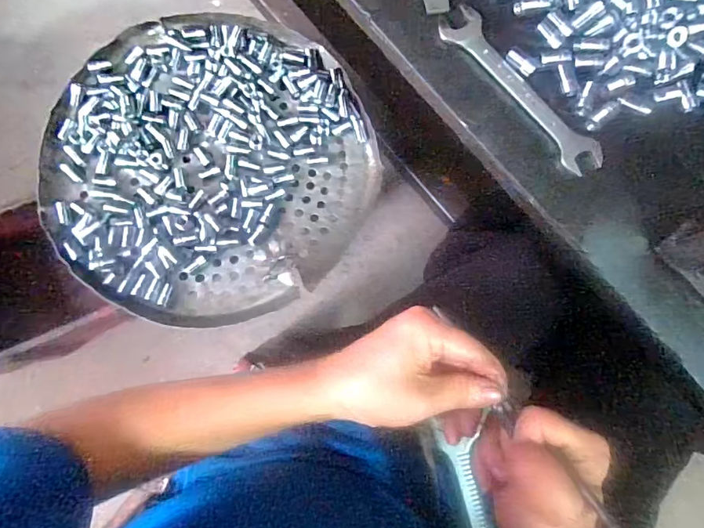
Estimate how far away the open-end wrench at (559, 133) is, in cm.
39.2
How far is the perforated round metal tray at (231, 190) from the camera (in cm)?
56.4
